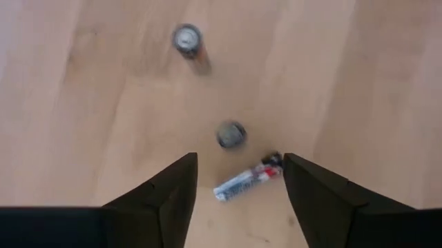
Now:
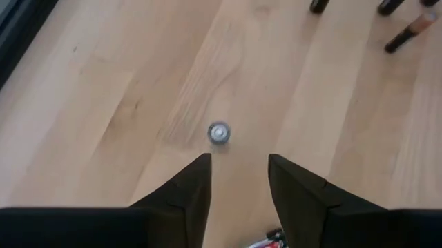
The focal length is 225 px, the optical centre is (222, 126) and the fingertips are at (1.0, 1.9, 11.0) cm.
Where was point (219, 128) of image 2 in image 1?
[187, 32]
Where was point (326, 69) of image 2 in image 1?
out of view
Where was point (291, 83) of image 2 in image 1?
out of view
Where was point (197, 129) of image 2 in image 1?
[171, 52]
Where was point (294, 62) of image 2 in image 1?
out of view
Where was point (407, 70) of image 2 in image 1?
out of view
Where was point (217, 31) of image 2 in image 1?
out of view
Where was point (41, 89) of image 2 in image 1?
out of view
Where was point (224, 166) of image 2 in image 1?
[208, 91]
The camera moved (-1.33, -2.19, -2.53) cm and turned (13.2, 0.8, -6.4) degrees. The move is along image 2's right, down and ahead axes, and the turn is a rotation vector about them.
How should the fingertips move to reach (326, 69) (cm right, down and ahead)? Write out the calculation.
Same point in image 1: out of view, so can't triangulate
Depth by eye ~ 20.1 cm
Right of the camera ~ 9.4 cm
Down from the camera ~ -5.2 cm
From the fingertips = (right, down, depth) - fingertips = (9.4, -5.2, 20.1) - (1.0, 1.9, 11.0) = (8.4, -7.1, 9.1) cm
Would the fingertips close on that exact spot? no
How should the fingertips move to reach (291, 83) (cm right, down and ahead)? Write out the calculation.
Same point in image 1: out of view, so can't triangulate
Depth by eye ~ 19.9 cm
Right of the camera = (x - centre x) * depth / focal length = (291 - 222) * 19.9 / 225 = 6.1 cm
Down from the camera = (y - centre y) * depth / focal length = (83 - 126) * 19.9 / 225 = -3.8 cm
From the fingertips = (right, down, depth) - fingertips = (6.1, -3.8, 19.9) - (1.0, 1.9, 11.0) = (5.1, -5.7, 8.9) cm
Would the fingertips close on that exact spot? no
